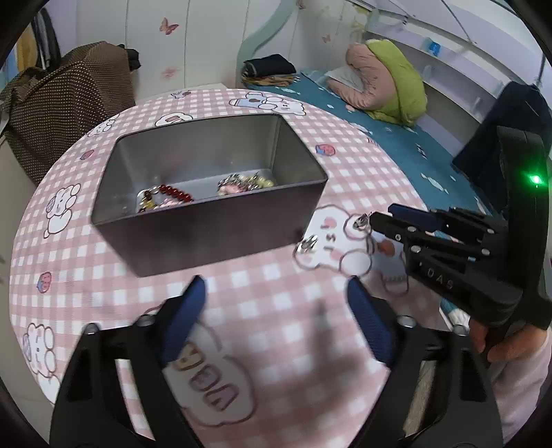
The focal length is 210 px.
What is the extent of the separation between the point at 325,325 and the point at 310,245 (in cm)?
6.7

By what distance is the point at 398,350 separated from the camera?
5.6cm

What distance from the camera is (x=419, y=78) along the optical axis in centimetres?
95.6

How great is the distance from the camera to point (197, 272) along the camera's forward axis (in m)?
0.15

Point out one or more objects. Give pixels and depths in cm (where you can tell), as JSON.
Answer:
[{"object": "grey metal tin", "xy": [207, 220], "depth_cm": 11.2}, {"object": "brown dotted bag", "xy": [66, 103]}, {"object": "metal clasp", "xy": [359, 222], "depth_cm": 19.7}, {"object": "round pink checked table", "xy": [262, 310], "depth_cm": 13.7}]

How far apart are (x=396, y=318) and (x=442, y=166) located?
4.441 ft

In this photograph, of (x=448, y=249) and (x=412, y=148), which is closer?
(x=448, y=249)

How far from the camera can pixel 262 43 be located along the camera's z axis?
1097 mm

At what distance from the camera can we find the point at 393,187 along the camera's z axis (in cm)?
24.3

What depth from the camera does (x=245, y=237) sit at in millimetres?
139

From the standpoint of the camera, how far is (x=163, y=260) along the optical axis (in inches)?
5.00

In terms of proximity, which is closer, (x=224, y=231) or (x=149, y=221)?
(x=149, y=221)

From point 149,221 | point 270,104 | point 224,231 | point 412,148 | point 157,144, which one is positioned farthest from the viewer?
point 412,148

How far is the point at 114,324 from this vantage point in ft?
0.35

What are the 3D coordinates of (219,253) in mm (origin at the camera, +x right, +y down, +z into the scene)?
(-40, 22, 144)

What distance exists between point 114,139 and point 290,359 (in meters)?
0.35

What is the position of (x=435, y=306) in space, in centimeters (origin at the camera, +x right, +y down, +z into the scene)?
(15.2, 8.1, 14.9)

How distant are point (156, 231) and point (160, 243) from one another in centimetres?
1.2
